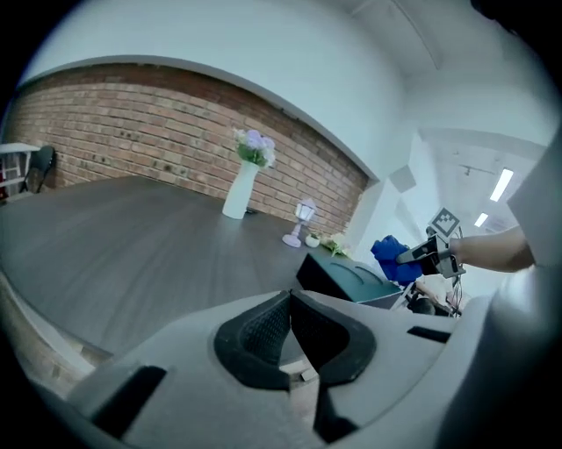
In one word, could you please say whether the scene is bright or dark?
Bright
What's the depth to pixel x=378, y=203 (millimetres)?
1048
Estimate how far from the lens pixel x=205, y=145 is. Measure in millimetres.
608
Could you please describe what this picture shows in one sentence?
A wide-angle view over a gripper shows a dark tabletop with a pale vase of flowers, a small lamp-like ornament and a dark green box, with a brick wall behind and a person's arm on the right.
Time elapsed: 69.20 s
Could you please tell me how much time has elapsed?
69.20 s
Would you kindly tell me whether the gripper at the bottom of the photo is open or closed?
It looks nearly closed
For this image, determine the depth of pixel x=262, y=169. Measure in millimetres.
777
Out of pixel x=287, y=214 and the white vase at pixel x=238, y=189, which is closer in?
white vase at pixel x=238, y=189
